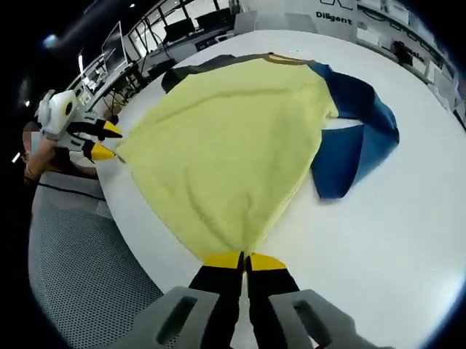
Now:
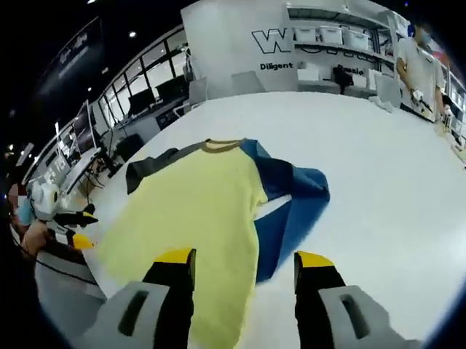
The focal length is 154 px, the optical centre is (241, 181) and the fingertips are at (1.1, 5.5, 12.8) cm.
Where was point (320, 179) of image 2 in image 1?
[393, 118]
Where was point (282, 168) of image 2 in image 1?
[362, 89]
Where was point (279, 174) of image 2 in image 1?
[357, 95]
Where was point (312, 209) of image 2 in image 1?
[383, 144]
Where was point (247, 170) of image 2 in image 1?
[316, 86]
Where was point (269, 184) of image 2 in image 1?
[341, 103]
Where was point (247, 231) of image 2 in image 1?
[313, 137]
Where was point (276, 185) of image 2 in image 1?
[349, 105]
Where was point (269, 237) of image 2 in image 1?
[341, 152]
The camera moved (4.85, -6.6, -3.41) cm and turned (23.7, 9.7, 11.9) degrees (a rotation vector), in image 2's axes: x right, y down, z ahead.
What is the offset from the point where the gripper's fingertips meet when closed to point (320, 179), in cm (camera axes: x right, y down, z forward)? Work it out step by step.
In image 1: (393, 118)
Lens distortion: too large to triangulate
Depth ≈ 23.7 cm
Right of the camera ≈ 13.5 cm
Down from the camera ≈ -0.4 cm
From the fingertips = (right, down, depth) − fingertips = (13.5, -0.4, 23.7) − (1.1, 5.5, 12.8) = (12.4, -5.9, 10.9) cm
Between the fingers? no
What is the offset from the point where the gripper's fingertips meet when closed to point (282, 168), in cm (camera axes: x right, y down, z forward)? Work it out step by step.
In image 1: (362, 89)
Lens distortion: too large to triangulate
Depth ≈ 24.1 cm
Right of the camera ≈ 6.7 cm
Down from the camera ≈ -2.2 cm
From the fingertips = (right, down, depth) − fingertips = (6.7, -2.2, 24.1) − (1.1, 5.5, 12.8) = (5.6, -7.7, 11.3) cm
Between the fingers? no
